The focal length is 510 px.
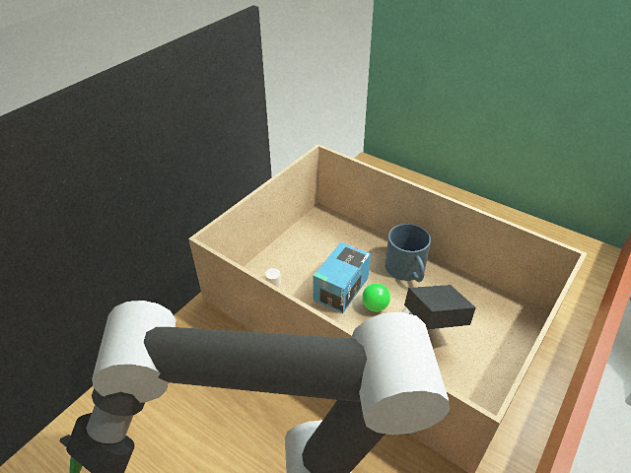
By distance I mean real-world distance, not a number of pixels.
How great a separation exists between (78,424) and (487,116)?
3.409 ft

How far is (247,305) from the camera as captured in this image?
948 mm

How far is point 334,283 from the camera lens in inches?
38.73

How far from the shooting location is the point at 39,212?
1.092 m

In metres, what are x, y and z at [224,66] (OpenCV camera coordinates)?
(-0.246, -0.459, 1.376)

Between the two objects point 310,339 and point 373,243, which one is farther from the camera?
point 373,243

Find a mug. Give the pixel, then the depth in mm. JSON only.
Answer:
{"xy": [406, 260], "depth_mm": 1049}

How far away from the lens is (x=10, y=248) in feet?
3.506

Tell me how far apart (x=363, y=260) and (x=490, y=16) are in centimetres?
58.1

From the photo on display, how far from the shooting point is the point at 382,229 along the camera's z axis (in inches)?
46.99

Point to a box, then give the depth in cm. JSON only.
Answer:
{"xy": [440, 306], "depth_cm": 88.8}

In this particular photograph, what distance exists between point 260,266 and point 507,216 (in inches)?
24.14

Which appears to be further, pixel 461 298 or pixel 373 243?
pixel 373 243

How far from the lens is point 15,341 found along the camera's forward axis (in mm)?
1171

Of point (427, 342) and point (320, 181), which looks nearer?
point (427, 342)

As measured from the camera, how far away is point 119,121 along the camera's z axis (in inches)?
46.01

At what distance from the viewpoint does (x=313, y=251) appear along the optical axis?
1.155 meters

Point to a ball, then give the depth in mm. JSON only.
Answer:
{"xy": [376, 297], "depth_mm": 991}

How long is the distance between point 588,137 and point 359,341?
2.762ft

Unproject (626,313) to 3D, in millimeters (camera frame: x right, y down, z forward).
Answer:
(1320, 329, 2166)
